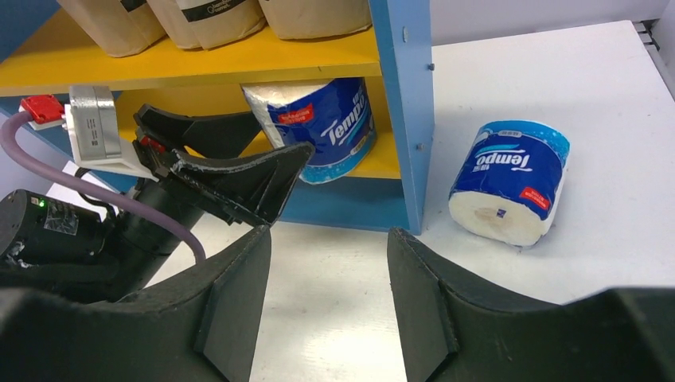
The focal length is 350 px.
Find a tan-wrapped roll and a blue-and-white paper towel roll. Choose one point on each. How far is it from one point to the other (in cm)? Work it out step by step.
Tan-wrapped roll: pixel (120, 24), depth ≈ 31.7 cm
Blue-and-white paper towel roll: pixel (505, 194), depth ≈ 34.4 cm
Gap across the image ≈ 40.2 cm
Depth gap = 34.4 − 31.7 = 2.7 cm
Total distance = √(gap across the image² + depth gap²) = √(40.2² + 2.7²) = 40.3 cm
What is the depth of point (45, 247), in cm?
23.0
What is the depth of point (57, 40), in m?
0.416
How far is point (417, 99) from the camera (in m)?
0.333
